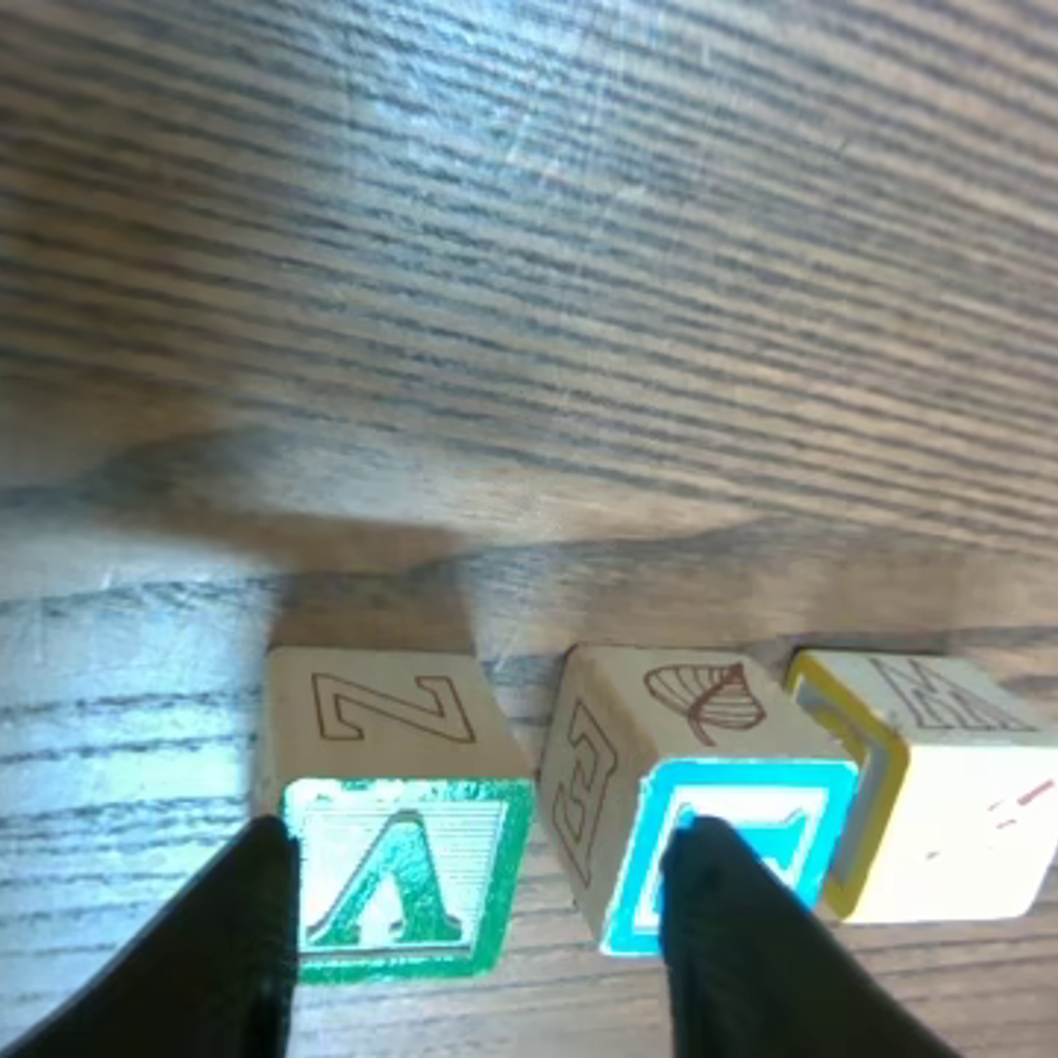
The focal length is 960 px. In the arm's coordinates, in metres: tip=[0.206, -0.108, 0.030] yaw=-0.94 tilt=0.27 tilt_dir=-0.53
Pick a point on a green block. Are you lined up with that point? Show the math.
Green block: at (415, 841)
Where the gripper would land: (437, 791)
Gap right in the image ≈ -0.003 m
Gap up in the image ≈ -0.007 m
Image right, in the arm's axes = (cos(yaw), sin(yaw)) = (cos(-0.94), sin(-0.94)) = (0.590, -0.808)
Image up, in the arm's axes = (-sin(yaw), cos(yaw)) = (0.808, 0.590)
Move = gap right × image right + gap up × image up = -0.003 × (0.590, -0.808) + (-0.007) × (0.808, 0.590) = (-0.007, -0.002) m
New position = tip + move = (0.206, -0.108) + (-0.007, -0.002) = (0.199, -0.110) m
Distance to move = √((-0.007)² + (-0.002)²) = 0.007 m
Lined up (within 0.02 m)? 0.007 < 0.02, so yes
